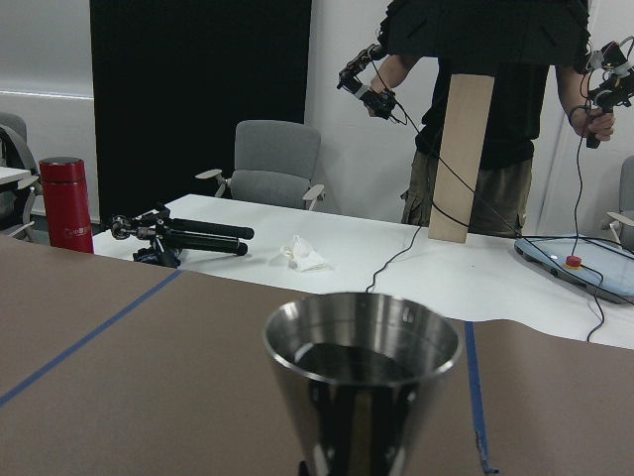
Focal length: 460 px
| camera depth of the spot at pixel (x=436, y=230) | 1159 mm |
| the spot at pixel (x=62, y=389) depth (from camera) | 417 mm |
| estimated depth of the spot at pixel (x=233, y=420) | 394 mm |
| camera proximity the spot at pixel (x=431, y=317) vs the spot at pixel (x=285, y=149) | the spot at pixel (x=431, y=317) |
| the spot at pixel (x=421, y=186) z-depth | 1533 mm |
| the spot at pixel (x=141, y=372) depth estimate | 447 mm |
